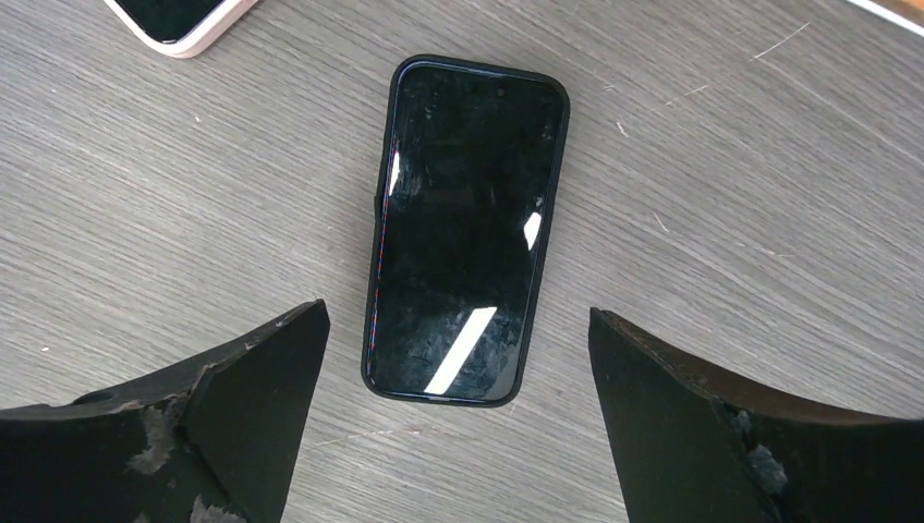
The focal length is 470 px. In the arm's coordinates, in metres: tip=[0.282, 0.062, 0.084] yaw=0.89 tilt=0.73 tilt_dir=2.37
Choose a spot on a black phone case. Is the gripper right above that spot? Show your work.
Black phone case: pixel (425, 59)
Spot straight below the gripper: (447, 279)
Offset right in the picture ≈ -0.009 m
Offset up in the picture ≈ 0.092 m
Picture right, in the arm's axes = (cos(yaw), sin(yaw)) = (cos(0.89), sin(0.89)) = (0.629, 0.777)
Picture up, in the arm's axes = (-sin(yaw), cos(yaw)) = (-0.777, 0.629)
Move = offset right × picture right + offset up × picture up = -0.009 × (0.629, 0.777) + 0.092 × (-0.777, 0.629) = (-0.077, 0.051) m
Target = tip + move = (0.282, 0.062) + (-0.077, 0.051) = (0.205, 0.113) m
Length of the move = √((-0.077)² + 0.051²) = 0.092 m
Lined up (within 0.02 m)? 0.092 ≥ 0.02, so no
